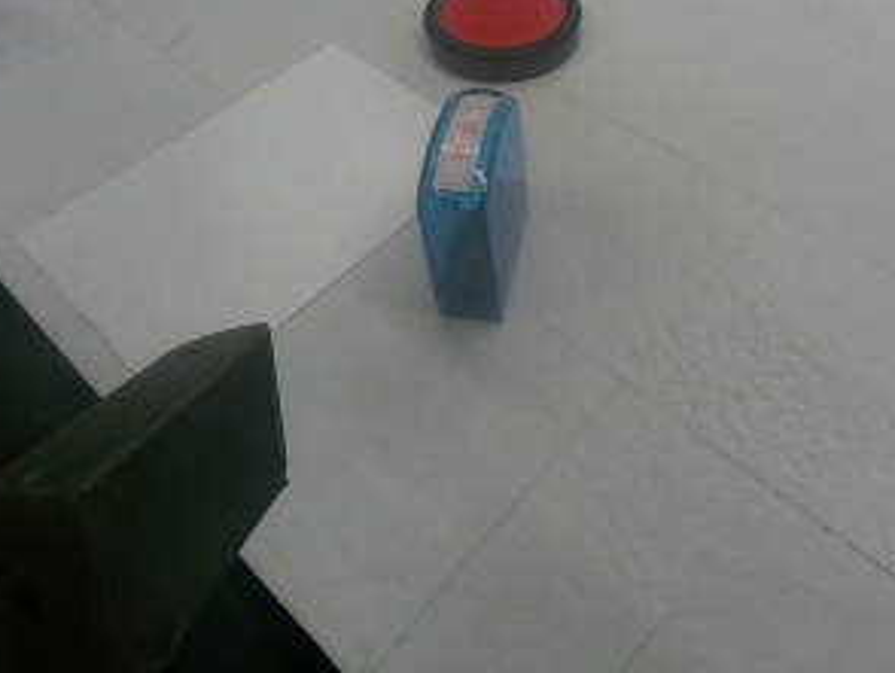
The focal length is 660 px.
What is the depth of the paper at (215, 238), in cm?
24.2
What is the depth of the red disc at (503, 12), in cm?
29.0
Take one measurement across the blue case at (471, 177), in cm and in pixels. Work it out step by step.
Physical span ~ 6.9 cm
Edge pixels: (471, 89), (471, 315)
Span in the image = 315 - 89 = 226 px
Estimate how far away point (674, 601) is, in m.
0.171
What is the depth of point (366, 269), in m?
0.230
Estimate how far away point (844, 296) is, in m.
0.219
